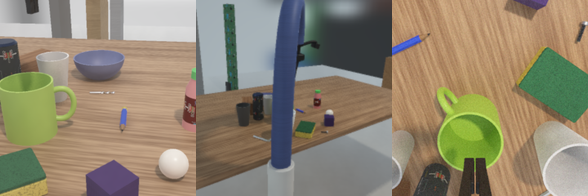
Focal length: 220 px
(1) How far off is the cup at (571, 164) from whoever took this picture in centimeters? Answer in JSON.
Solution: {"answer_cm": 36.1}
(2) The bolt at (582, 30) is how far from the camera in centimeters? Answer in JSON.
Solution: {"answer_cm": 34.4}
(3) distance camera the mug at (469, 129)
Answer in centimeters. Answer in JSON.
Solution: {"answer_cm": 38.5}
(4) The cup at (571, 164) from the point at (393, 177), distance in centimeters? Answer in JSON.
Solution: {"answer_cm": 28.4}
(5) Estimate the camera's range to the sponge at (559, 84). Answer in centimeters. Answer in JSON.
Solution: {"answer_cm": 34.1}
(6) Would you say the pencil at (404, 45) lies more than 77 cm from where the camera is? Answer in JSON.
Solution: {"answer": false}
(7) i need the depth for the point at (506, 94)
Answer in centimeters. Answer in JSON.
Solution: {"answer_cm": 37.4}
